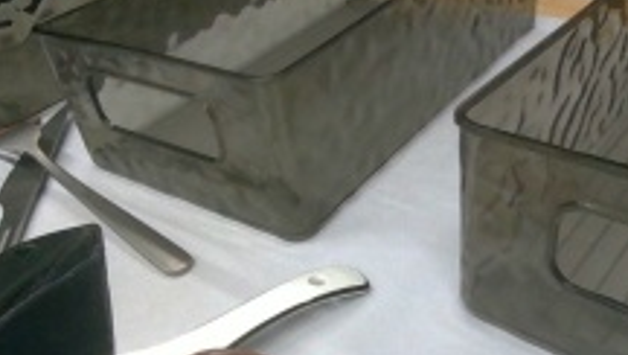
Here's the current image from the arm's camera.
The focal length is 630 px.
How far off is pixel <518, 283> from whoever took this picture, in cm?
about 19.3 cm

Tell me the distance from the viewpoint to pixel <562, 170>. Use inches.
about 6.3 in

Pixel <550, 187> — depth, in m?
about 0.165 m

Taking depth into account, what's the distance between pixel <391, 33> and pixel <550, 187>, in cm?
about 12.9 cm

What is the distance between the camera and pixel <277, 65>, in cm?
about 41.9 cm

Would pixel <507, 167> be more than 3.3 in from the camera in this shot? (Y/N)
Y

